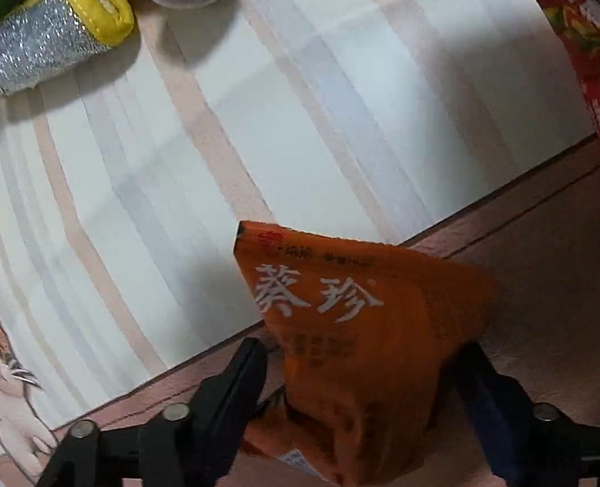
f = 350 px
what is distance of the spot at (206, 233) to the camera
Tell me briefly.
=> Its depth is about 0.148 meters.
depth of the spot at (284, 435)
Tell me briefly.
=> About 0.107 meters.
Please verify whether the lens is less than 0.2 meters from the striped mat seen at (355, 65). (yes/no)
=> yes
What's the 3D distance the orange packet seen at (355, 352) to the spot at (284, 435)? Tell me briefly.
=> Roughly 0.042 meters in a straight line.
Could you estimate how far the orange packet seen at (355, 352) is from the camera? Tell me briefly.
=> About 0.098 meters from the camera.
